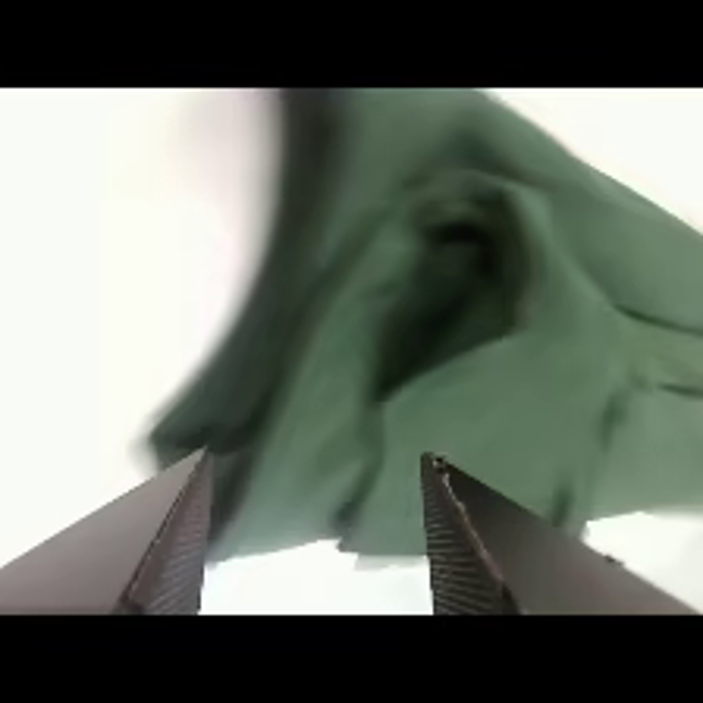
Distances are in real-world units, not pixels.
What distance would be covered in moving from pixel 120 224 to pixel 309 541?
157 mm

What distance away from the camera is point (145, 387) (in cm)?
24.1

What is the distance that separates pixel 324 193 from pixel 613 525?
1.074 feet

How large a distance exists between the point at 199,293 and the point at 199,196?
3.1 cm

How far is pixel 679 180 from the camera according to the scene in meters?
0.390

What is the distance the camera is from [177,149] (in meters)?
0.222

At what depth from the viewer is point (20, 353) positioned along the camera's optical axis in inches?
8.51

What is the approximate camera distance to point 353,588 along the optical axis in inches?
13.38

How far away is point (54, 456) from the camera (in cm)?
23.1

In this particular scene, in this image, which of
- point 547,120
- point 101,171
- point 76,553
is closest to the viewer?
point 76,553

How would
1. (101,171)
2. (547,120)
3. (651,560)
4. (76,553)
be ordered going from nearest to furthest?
1. (76,553)
2. (101,171)
3. (547,120)
4. (651,560)

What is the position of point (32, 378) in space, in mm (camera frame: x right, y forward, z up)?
(-87, 221, -4)

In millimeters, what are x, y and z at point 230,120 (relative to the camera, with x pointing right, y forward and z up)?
(-29, 229, 74)

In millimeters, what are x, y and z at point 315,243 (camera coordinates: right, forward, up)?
(-4, 262, 42)

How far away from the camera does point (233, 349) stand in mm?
256

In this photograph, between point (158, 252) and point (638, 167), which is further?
point (638, 167)

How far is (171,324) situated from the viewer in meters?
0.240

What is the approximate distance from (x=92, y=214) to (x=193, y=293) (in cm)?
4.0

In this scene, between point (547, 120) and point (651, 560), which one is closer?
point (547, 120)

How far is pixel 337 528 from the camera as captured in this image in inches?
12.53

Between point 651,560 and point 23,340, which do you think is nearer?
point 23,340

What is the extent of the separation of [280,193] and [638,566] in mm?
406

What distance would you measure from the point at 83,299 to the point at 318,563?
6.26 inches
